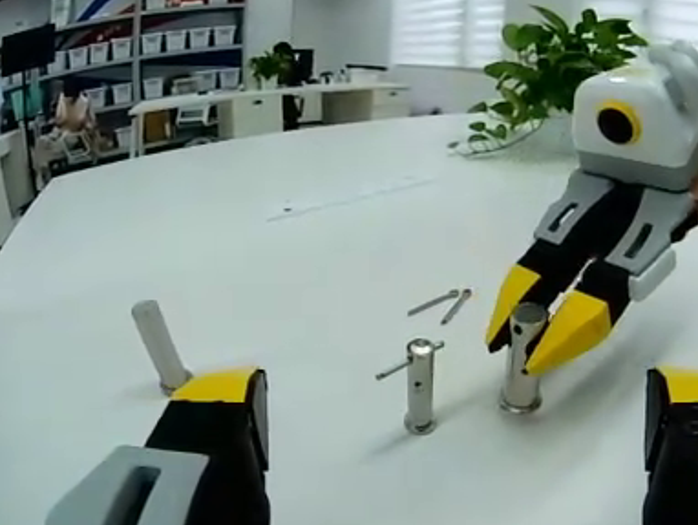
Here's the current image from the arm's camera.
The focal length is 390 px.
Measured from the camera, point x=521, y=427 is 19.9 centimeters away.
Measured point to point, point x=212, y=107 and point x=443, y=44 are 271.1 centimeters apart.
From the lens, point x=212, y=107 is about 412.0 centimeters away.
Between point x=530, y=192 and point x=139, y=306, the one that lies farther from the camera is point x=530, y=192.
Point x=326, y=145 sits 89.2 centimeters from the camera.
